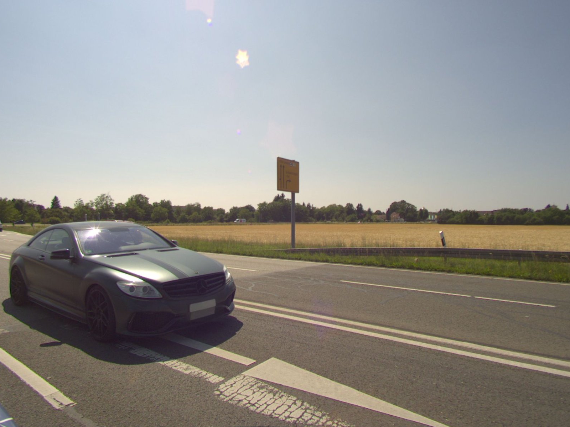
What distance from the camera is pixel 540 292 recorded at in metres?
7.97

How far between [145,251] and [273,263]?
26.6 feet

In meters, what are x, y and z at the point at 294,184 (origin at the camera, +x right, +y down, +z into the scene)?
(0.50, -1.67, 20.79)

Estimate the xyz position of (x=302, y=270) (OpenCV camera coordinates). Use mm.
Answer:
(552, 1754, 11220)

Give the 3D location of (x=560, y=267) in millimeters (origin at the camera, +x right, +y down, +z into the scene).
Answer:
(7534, 1434, 10360)

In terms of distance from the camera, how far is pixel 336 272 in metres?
10.8

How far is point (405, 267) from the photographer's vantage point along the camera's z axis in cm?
1210

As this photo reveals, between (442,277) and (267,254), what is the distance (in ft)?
24.4

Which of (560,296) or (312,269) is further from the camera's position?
(312,269)

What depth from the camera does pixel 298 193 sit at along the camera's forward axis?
826 inches

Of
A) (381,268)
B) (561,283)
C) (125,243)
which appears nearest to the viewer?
(125,243)

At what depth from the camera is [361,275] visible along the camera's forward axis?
1031 centimetres

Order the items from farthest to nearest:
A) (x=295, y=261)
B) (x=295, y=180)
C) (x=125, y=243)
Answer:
(x=295, y=180)
(x=295, y=261)
(x=125, y=243)

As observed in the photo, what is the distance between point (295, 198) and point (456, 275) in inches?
439

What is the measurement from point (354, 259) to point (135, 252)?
9.43m

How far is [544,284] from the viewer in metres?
9.23

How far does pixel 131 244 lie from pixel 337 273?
20.2 feet

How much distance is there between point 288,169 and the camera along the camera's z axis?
2035 cm

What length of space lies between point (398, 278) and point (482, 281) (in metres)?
2.01

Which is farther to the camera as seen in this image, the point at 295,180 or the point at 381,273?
the point at 295,180

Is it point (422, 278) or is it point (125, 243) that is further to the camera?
point (422, 278)

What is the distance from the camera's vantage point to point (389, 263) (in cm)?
1250

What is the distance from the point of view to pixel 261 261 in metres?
14.3
